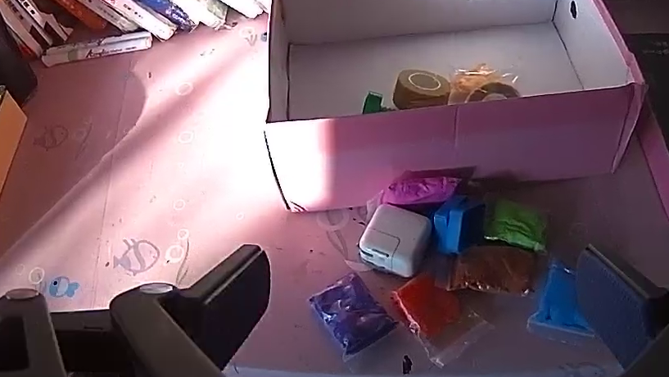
Toward which side of the frame must the pink box located at (517, 6) be moved to get to the white charger? Say left or right.
left

The white charger doesn't move. Which direction in the frame, up or down, does the pink box located at (517, 6) have to travel to reach it?
down

Is the white charger over 7 cm across? (Y/N)
N

